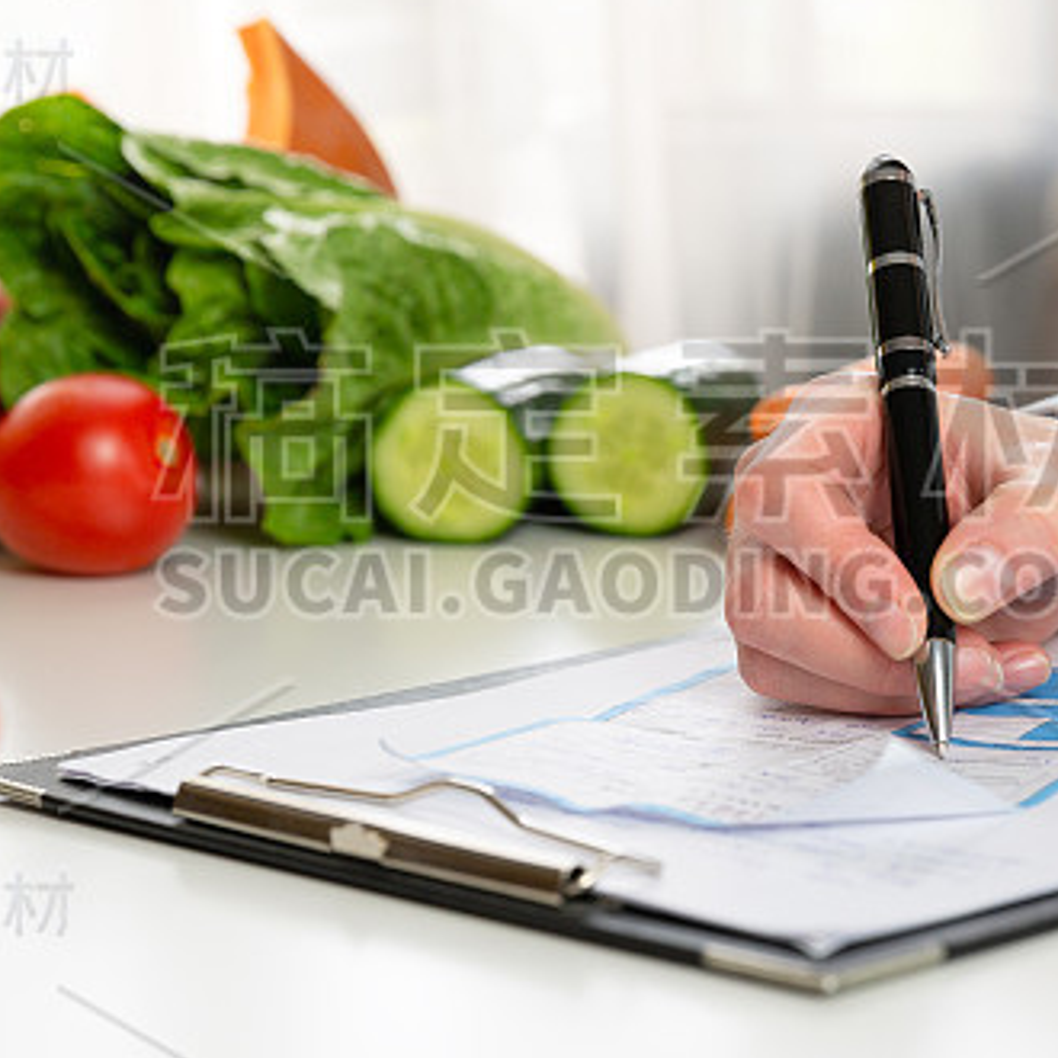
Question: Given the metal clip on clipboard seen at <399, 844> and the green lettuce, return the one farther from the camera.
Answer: The green lettuce

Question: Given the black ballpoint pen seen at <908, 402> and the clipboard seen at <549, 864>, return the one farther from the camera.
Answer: The black ballpoint pen

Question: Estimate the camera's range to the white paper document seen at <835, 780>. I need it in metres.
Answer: 0.706 metres

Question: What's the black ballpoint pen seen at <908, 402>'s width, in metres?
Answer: 0.011 metres

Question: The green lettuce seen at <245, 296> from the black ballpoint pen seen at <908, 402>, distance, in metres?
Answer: 0.302 metres

